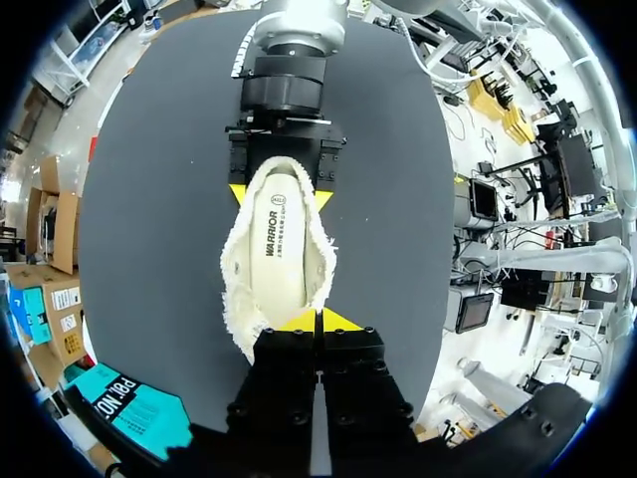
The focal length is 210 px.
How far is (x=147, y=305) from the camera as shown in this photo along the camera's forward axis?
217 millimetres

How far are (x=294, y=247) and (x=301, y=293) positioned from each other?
0.182 ft

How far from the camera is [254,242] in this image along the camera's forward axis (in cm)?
23.7

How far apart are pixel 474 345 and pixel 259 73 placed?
2.077 metres

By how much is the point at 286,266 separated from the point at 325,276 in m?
0.092

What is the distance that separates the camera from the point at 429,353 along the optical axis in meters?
0.291

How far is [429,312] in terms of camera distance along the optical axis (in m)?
0.292

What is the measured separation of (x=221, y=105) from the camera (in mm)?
248

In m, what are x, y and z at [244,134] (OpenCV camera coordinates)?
(-0.085, -0.110, 0.206)

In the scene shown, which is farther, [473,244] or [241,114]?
[473,244]

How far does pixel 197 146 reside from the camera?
24.1cm

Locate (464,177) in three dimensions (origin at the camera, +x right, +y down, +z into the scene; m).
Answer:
(1.067, -0.413, 1.258)

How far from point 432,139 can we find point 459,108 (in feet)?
5.646

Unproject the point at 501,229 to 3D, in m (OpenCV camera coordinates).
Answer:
(1.034, -0.022, 0.875)

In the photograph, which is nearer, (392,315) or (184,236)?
(184,236)

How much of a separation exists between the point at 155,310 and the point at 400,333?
1.208 ft

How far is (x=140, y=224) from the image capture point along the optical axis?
221mm

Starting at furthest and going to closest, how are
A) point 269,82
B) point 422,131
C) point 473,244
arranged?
point 473,244
point 422,131
point 269,82

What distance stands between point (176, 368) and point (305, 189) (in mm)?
331

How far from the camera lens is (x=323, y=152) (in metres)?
0.220

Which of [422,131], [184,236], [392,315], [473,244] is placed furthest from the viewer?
[473,244]

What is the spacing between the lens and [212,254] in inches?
9.47

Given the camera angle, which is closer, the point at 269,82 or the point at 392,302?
the point at 269,82
